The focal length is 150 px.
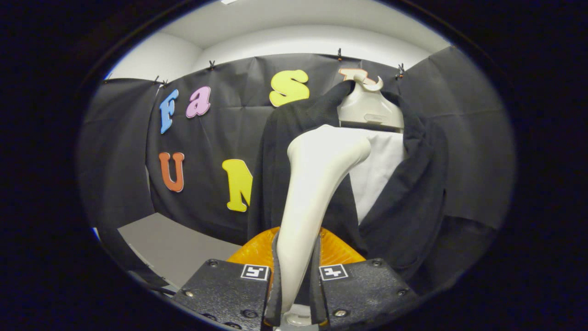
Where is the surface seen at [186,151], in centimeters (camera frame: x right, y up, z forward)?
(-64.2, 10.6, 66.9)

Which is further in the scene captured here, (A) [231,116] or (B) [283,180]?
(A) [231,116]

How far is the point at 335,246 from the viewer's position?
0.312ft

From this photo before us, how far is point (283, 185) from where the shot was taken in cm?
25.3

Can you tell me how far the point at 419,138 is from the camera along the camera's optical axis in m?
0.200

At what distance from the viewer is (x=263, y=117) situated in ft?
2.072

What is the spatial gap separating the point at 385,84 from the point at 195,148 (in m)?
1.143

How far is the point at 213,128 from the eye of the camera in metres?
0.646

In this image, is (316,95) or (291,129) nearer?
(291,129)

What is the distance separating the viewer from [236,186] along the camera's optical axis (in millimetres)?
664

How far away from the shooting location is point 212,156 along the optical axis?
0.661 metres

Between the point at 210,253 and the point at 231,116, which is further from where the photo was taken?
the point at 231,116

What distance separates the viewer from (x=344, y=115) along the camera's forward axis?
259 millimetres

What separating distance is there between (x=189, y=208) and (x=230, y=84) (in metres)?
0.887

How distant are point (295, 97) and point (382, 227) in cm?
66.4

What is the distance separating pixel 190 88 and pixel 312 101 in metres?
0.929

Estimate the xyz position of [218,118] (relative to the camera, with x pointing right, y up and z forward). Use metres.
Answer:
(-0.408, 0.285, 0.640)

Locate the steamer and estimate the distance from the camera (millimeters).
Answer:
(312, 183), 118 millimeters
